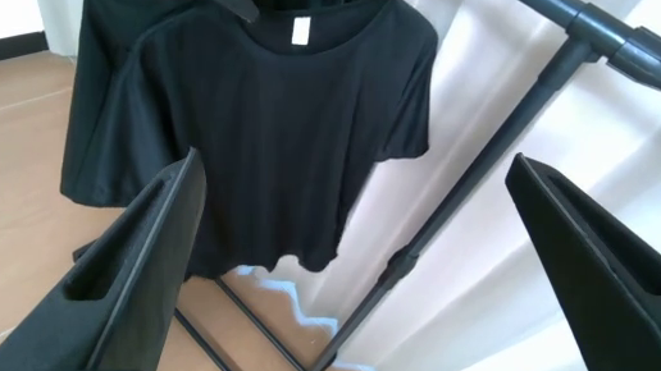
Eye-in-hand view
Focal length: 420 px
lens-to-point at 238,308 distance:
1.32m
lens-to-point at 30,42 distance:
1.71m
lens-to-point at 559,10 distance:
0.40m
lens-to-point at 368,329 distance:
1.26m
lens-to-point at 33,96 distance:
1.57m
